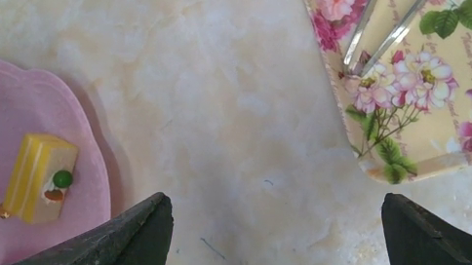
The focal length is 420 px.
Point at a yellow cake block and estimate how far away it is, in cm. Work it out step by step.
Pixel: (36, 191)
Endpoints: (26, 222), (55, 136)
Apparent span = √((55 - 26)² + (222 - 136)²) = 91 px
Real span ≈ 7.0 cm
Distance = focal length · real span / apparent span = 420 · 7.0 / 91 = 32.3 cm
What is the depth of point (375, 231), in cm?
27.4
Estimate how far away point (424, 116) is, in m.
0.264
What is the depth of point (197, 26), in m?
0.320
